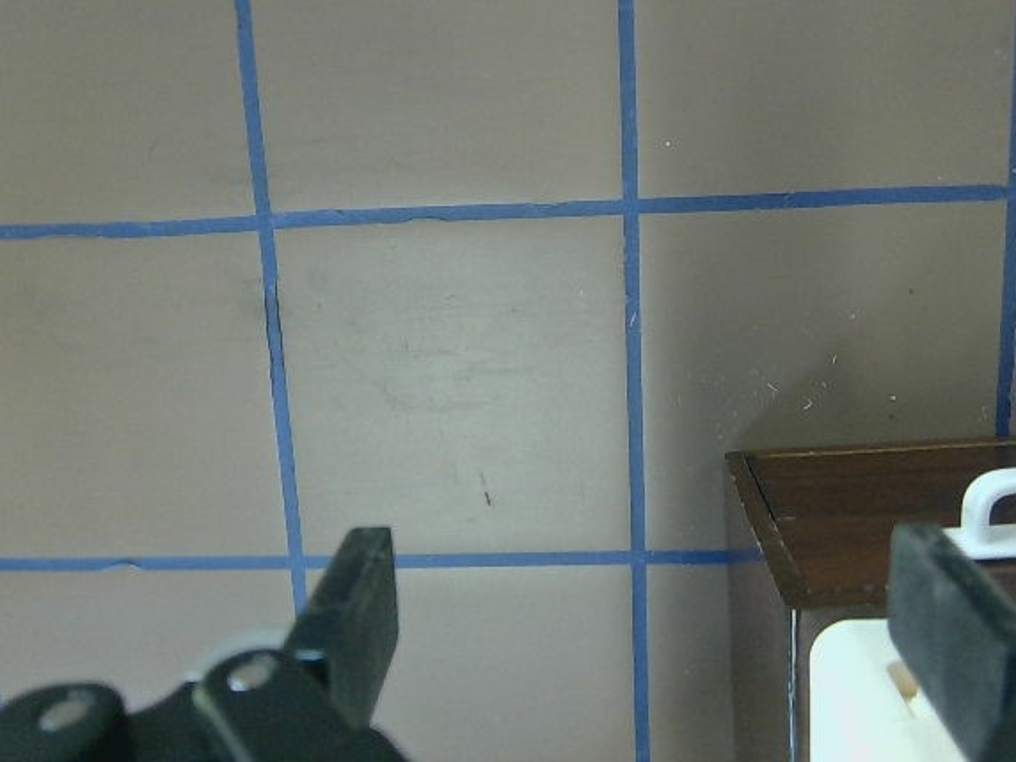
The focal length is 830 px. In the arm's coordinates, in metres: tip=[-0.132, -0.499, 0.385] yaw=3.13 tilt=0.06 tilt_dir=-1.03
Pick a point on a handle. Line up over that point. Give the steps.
Handle: at (984, 540)
Going straight down, the gripper lands at: (632, 301)
Offset right in the image: about 0.157 m
Offset up in the image: about -0.091 m
Image right, in the arm's axes = (cos(yaw), sin(yaw)) = (cos(3.13), sin(3.13)) = (-1.000, 0.012)
Image up, in the arm's axes = (-sin(yaw), cos(yaw)) = (-0.012, -1.000)
Move = offset right * image right + offset up * image up = 0.157 * (-1.000, 0.012) + (-0.091) * (-0.012, -1.000) = (-0.156, 0.093) m
Target = tip + move = (-0.132, -0.499) + (-0.156, 0.093) = (-0.288, -0.406) m
Distance to move = sqrt((-0.156)^2 + 0.093^2) = 0.182 m
Lined up before the move (within 0.02 m)? 0.182 >= 0.02, so no
